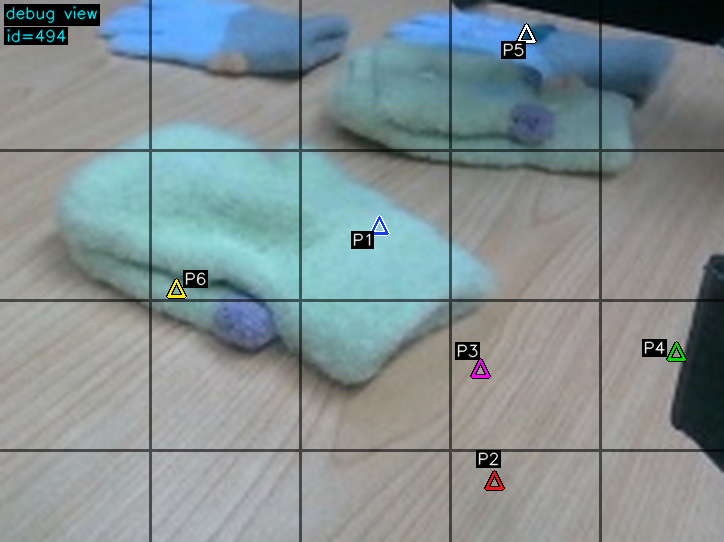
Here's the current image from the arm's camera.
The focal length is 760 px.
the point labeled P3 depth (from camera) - 202 millimetres
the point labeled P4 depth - 217 millimetres
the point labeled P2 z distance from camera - 172 millimetres
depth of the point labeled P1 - 218 millimetres
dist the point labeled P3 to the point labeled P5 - 245 millimetres
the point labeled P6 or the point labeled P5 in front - The point labeled P6
